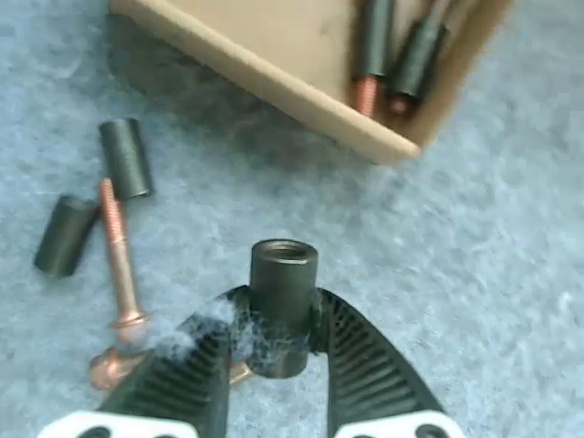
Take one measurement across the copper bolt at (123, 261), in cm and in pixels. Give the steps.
Real span ~ 6.8 cm
Edges: (119, 204), (131, 344)
Span in pixels = sqrt((131 - 119)**2 + (344 - 204)**2) = 141 px
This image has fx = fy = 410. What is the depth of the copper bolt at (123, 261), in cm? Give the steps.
Distance from the camera = focal length * real span / span in pixels = 410 * 6.8 / 141 = 19.8 cm
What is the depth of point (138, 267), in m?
0.200
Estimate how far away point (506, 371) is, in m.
0.208
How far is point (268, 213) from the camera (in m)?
0.200
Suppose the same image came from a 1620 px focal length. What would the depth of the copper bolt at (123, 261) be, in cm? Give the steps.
Distance from the camera = focal length * real span / span in pixels = 1620 * 6.8 / 141 = 78.1 cm
